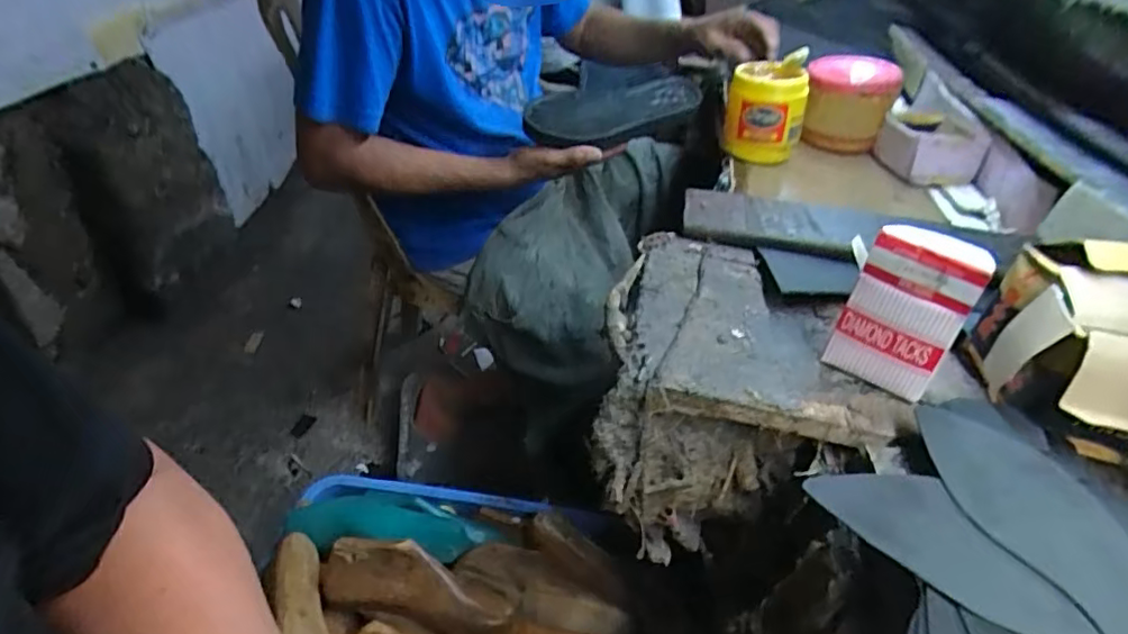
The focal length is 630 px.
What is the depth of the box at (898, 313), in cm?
45.7
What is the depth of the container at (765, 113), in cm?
80.9
